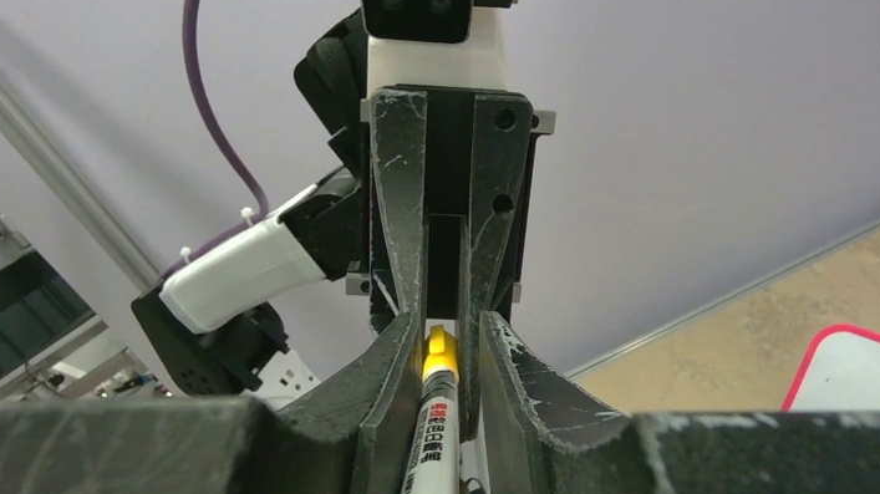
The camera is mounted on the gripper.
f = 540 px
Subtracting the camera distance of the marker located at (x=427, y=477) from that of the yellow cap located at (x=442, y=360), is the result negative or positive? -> Positive.
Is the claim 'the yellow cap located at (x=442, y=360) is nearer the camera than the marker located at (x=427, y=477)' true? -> No.
